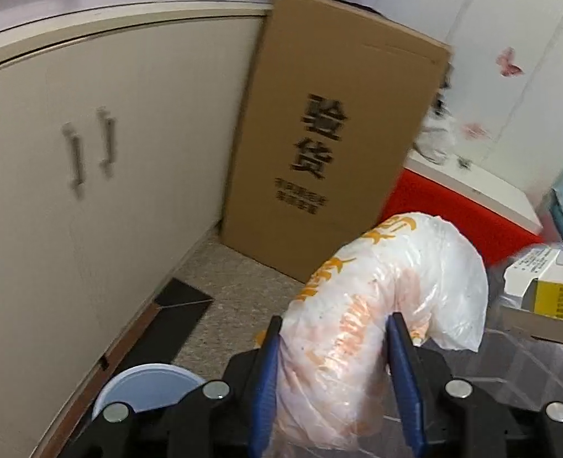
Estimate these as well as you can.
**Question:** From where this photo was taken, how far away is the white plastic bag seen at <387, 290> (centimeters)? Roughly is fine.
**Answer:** ~11cm

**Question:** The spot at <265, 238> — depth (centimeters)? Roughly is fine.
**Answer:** ~109cm

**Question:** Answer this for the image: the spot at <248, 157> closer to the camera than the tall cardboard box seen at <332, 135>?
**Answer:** Nope

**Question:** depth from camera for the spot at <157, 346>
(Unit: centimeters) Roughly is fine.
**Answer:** ~84cm

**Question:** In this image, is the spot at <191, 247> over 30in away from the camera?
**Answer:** Yep

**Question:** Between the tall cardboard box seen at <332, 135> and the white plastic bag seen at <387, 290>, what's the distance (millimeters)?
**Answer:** ~756mm

